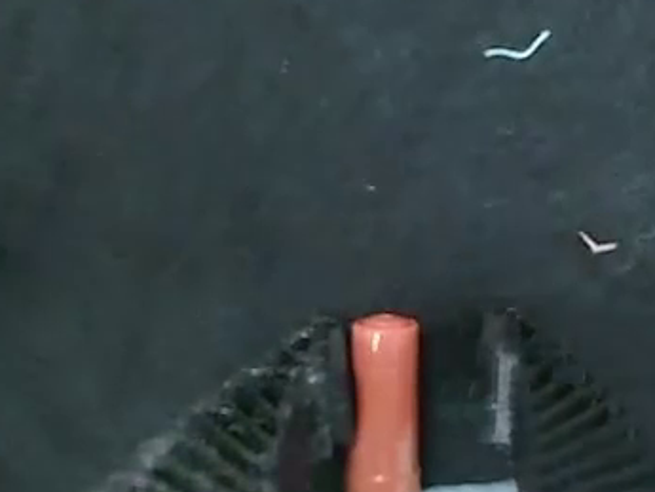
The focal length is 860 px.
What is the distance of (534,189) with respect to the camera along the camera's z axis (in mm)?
123

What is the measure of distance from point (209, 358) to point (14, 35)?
5.1 centimetres

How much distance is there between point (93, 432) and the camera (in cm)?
12.8

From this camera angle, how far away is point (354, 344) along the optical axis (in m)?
0.121

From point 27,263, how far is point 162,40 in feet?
0.118

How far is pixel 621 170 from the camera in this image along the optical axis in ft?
0.402

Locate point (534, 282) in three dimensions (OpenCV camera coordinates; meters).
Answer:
(0.030, 0.005, 0.125)

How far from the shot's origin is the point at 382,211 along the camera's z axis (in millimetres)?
124

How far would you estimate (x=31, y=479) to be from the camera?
129 millimetres

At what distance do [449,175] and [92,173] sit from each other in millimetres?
50

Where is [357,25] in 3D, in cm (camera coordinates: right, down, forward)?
(0.4, -3.1, 12.0)

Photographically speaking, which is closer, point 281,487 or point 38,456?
point 281,487

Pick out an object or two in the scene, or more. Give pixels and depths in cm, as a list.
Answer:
- red cap (384, 428): 11.6 cm

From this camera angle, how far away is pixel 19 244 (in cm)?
12.4

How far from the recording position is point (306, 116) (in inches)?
4.80

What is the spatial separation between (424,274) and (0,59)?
6.5 centimetres
